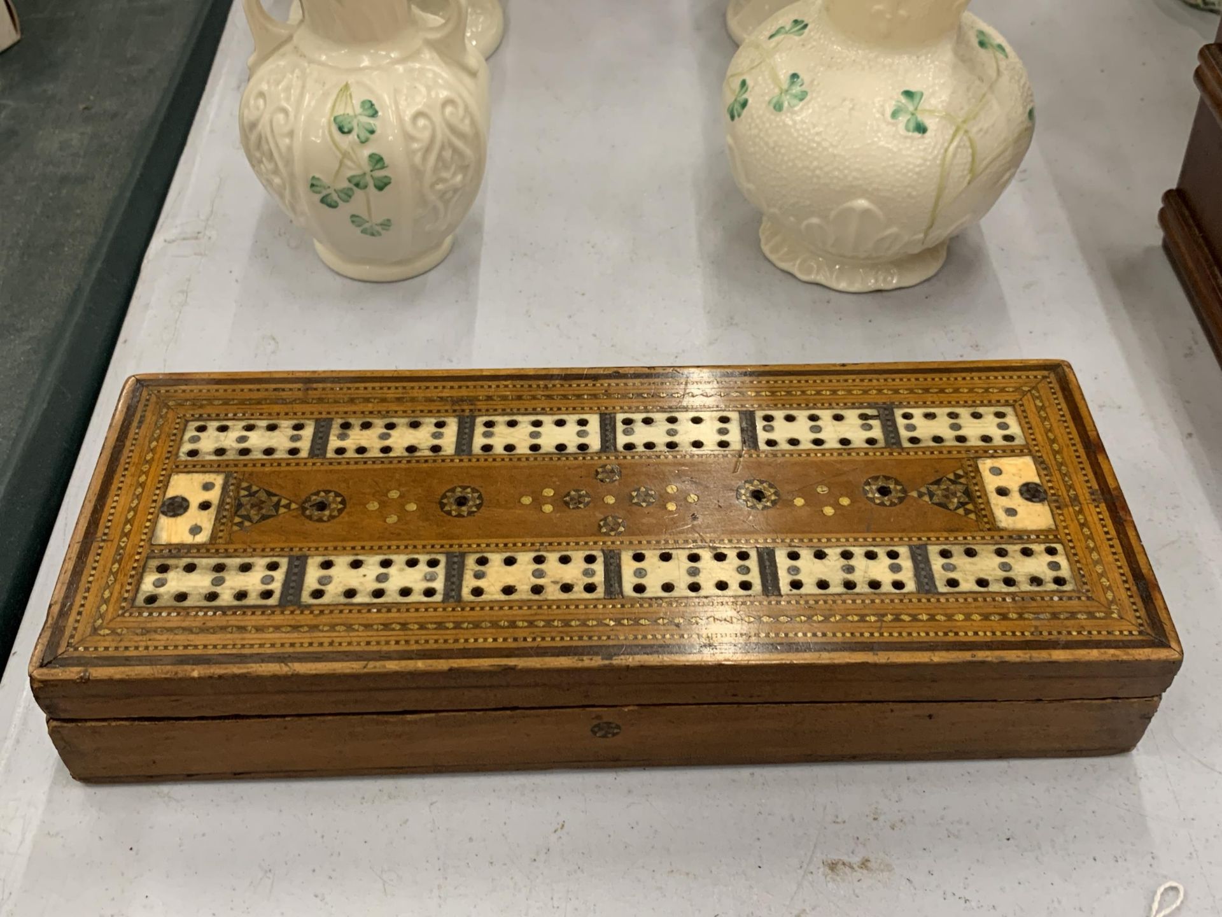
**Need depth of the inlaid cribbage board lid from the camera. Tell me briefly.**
46.8 centimetres from the camera.

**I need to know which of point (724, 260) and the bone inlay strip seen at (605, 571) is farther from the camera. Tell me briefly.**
I'd go with point (724, 260).

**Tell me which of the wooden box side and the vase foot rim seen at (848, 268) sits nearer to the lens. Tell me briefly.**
Should be the wooden box side.

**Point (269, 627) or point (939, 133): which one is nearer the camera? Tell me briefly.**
Point (269, 627) is closest.

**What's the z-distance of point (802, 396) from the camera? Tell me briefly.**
I'd say 50.3 centimetres.

